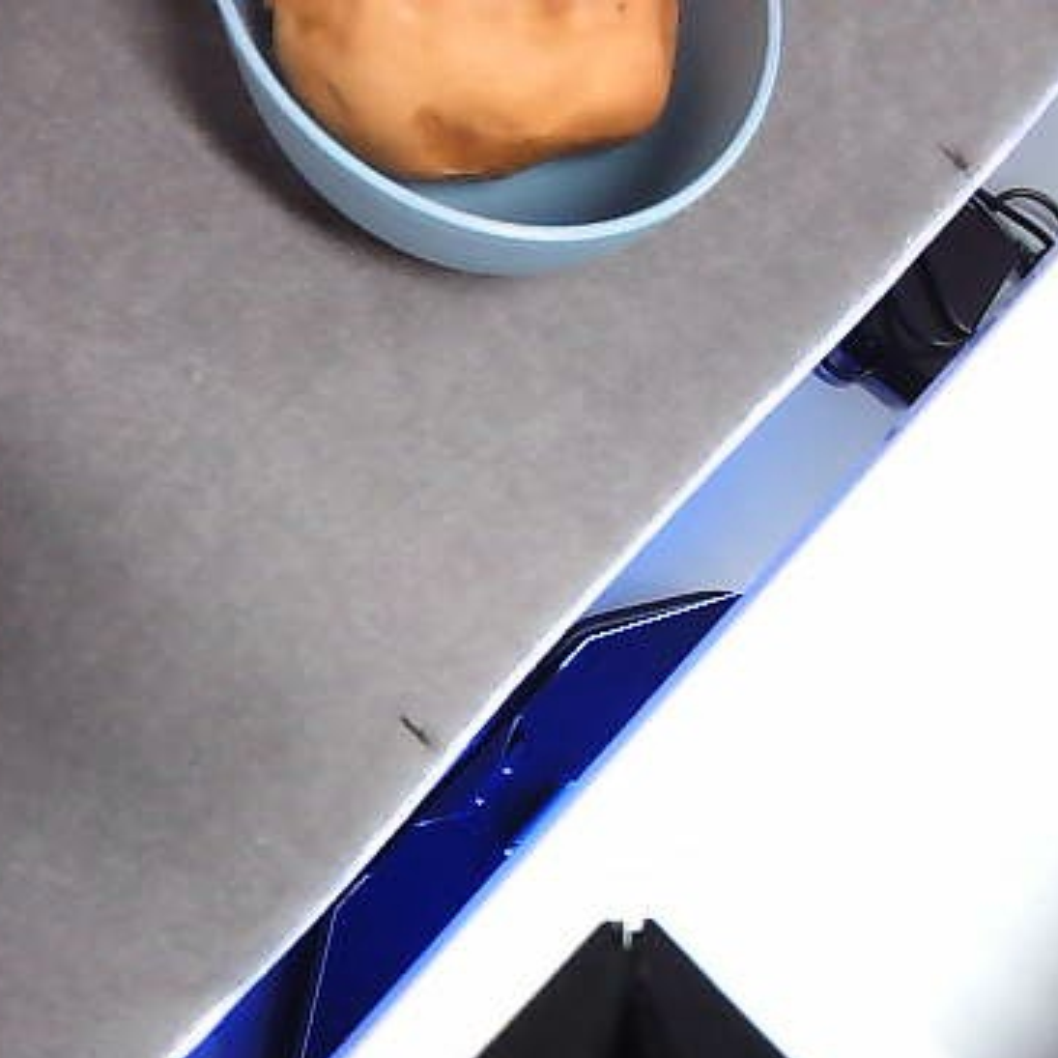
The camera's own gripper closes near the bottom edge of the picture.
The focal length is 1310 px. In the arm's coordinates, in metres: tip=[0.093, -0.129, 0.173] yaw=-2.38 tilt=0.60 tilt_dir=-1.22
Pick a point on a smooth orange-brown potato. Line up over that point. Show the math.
Smooth orange-brown potato: at (442, 88)
Where the gripper would land: (425, 979)
Gap right in the picture ≈ -0.007 m
Gap up in the picture ≈ 0.178 m
Picture right, in the arm's axes = (cos(yaw), sin(yaw)) = (cos(-2.38), sin(-2.38)) = (-0.724, -0.690)
Picture up, in the arm's axes = (-sin(yaw), cos(yaw)) = (0.690, -0.724)
Move = gap right · picture right + gap up · picture up = -0.007 · (-0.724, -0.690) + 0.178 · (0.690, -0.724) = (0.128, -0.124) m
New position = tip + move = (0.093, -0.129) + (0.128, -0.124) = (0.221, -0.253) m
Distance to move = √(0.128² + (-0.124)²) = 0.178 m
Lined up to begin with (within 0.02 m)? 0.178 ≥ 0.02, so no
